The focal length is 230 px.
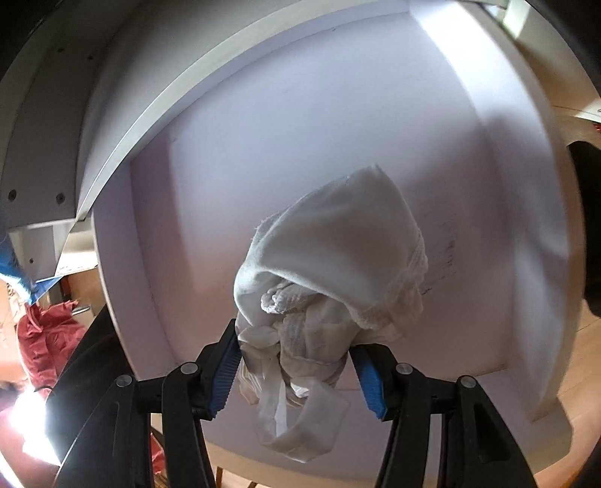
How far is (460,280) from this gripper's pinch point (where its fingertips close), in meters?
0.130

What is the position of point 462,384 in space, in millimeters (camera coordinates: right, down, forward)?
(62, 47, 61)

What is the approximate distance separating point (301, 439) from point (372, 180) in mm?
107

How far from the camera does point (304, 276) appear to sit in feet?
0.269

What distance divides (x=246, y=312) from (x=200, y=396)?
41 mm

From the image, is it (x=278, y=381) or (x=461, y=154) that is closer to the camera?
(x=278, y=381)

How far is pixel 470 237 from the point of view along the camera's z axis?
139 millimetres

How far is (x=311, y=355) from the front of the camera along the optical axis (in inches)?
3.49

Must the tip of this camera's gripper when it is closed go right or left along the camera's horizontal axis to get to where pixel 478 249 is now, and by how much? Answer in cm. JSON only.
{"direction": "right", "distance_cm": 13.9}

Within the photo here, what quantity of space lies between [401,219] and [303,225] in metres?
0.040

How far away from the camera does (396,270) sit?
0.084 metres

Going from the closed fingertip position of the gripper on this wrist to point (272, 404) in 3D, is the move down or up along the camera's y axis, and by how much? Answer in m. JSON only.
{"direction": "down", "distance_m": 0.027}

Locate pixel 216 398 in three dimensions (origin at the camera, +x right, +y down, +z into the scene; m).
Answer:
(-0.029, 0.051, 0.071)

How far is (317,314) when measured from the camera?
89mm

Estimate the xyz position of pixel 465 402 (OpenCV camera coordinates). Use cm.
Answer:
(5.9, 4.9, 5.2)

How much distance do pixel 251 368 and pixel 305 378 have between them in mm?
26

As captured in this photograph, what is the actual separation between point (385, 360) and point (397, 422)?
0.033 metres

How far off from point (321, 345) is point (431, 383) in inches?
1.86

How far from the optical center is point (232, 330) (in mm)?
105

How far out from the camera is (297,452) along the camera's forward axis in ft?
0.230

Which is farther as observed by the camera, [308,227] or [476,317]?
[476,317]

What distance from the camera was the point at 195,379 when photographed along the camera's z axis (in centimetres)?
7.2

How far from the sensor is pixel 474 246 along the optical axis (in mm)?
138

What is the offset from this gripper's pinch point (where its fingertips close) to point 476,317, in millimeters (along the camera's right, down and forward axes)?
(147, 10, 14)

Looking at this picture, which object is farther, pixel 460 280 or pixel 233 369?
pixel 460 280
